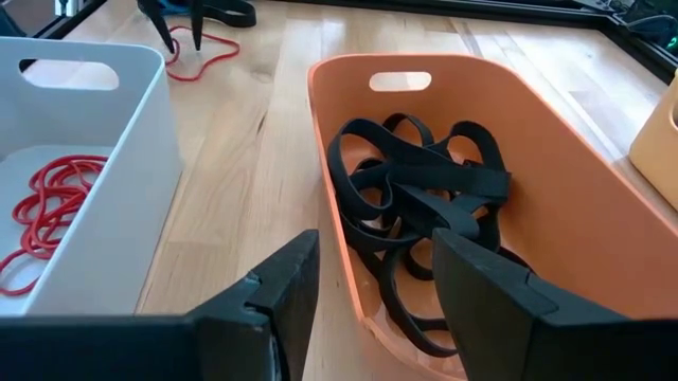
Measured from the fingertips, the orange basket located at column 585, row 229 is 6.0in away.
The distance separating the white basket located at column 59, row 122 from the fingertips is 10.0in.
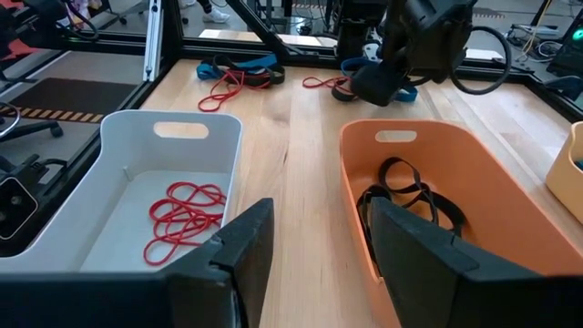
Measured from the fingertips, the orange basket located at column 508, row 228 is 9.3in away.
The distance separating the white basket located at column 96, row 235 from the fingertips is 10.1in.
